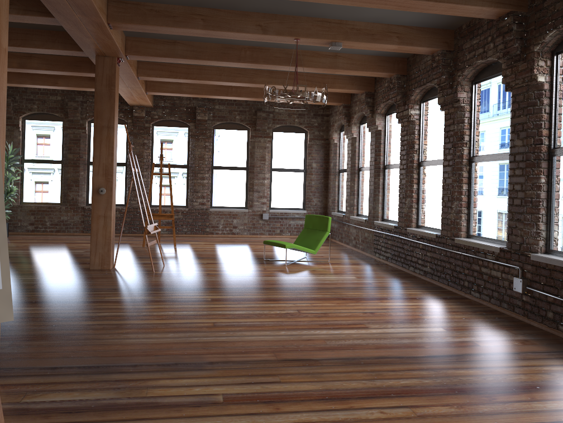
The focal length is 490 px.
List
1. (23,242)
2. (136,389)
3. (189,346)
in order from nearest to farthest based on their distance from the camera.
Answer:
(136,389) < (189,346) < (23,242)

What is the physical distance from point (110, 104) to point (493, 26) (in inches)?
203

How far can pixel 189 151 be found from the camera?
1218 centimetres

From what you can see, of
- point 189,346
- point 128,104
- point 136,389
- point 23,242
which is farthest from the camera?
point 128,104

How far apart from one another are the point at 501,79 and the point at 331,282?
3.31 metres

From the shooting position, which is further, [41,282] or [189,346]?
[41,282]

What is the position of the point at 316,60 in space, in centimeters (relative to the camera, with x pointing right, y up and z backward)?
(54, 234, -756)

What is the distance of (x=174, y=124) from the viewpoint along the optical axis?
12.1 metres

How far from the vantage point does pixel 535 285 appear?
4.89 meters

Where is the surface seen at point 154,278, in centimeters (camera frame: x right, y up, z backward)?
(-170, -90, -665)

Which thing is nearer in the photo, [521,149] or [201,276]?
[521,149]

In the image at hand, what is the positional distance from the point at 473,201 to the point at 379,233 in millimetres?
2866

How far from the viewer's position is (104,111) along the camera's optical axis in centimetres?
708

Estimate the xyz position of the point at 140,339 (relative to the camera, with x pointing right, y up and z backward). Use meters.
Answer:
(-1.15, -1.04, -4.10)

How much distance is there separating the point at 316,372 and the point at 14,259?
6318mm

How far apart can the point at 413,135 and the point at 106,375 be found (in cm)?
599

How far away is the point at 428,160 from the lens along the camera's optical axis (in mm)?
7554

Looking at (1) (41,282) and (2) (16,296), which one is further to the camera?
(1) (41,282)

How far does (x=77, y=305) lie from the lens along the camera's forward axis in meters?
5.12

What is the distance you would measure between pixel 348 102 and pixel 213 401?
28.4 feet

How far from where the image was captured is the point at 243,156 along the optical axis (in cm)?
1246

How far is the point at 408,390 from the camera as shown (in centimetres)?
322

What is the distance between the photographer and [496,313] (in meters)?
5.34
